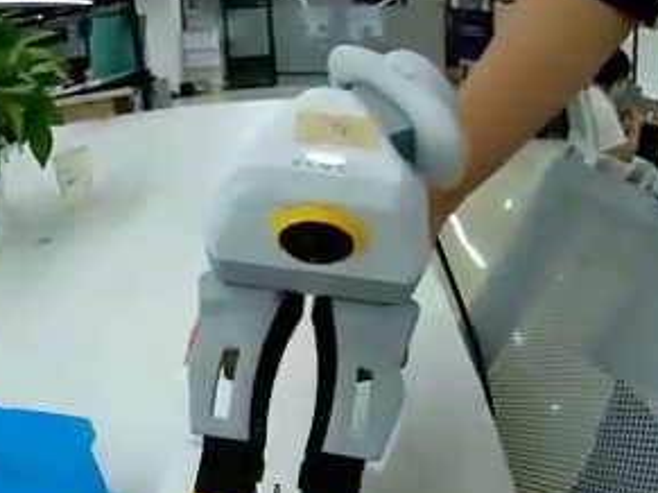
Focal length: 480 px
Query: The point at column 109, row 100 nearer to the lens than the point at column 82, row 152?
A. No
B. Yes
Result: A
Query: Estimate how far the point at column 109, row 100 lies from the point at column 652, row 279 in the physical scene.
A. 181.8 centimetres
B. 525.1 centimetres
C. 308.9 centimetres
D. 892.5 centimetres
Result: C
Query: Camera-to-point at column 315, row 21 range?
A. 611.5 centimetres
B. 175.5 centimetres
C. 266.1 centimetres
D. 403.4 centimetres
Result: A
Query: Distance from camera to the point at column 313, row 353: does it exceed 10 centimetres?
A. No
B. Yes
Result: B
Query: From the camera's point of view, which is nearer: the point at column 652, row 279 or the point at column 211, row 471?
A. the point at column 652, row 279
B. the point at column 211, row 471
Result: B
